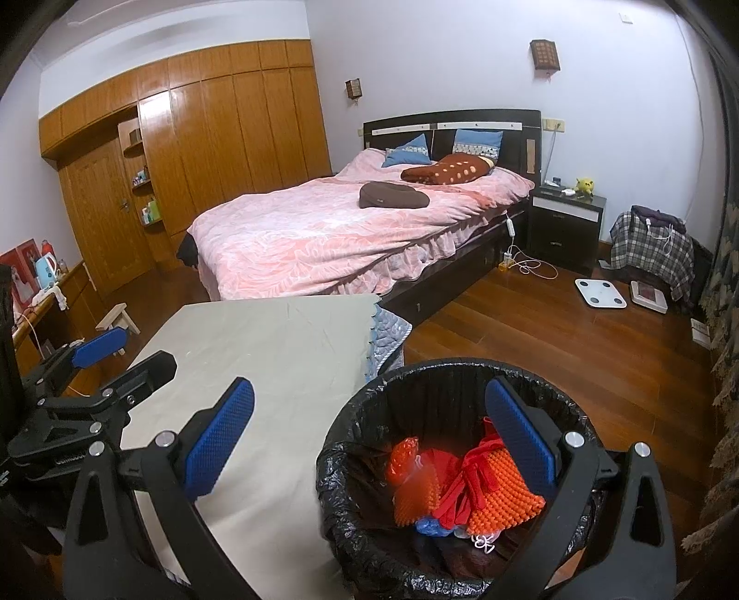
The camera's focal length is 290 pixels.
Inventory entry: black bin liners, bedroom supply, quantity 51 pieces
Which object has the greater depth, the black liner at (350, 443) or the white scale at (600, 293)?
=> white scale
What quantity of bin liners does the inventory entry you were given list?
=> 51 pieces
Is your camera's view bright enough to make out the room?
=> Yes, the room is lit well enough to see clearly, though the wide lens bends the edges and darkens the corners.
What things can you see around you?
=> I can see a bed, pillows, a nightstand, wooden wardrobes, wall lamps, a white scale, a black-lined bin with red and orange items, and a curtain.
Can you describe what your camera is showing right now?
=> My gripper arms are in the foreground of a bedroom, over a black-lined bin holding red and orange items, with a pale-covered surface beside it and a large bed with pink bedding behind.
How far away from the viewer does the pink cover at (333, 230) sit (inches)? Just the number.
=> 38.9
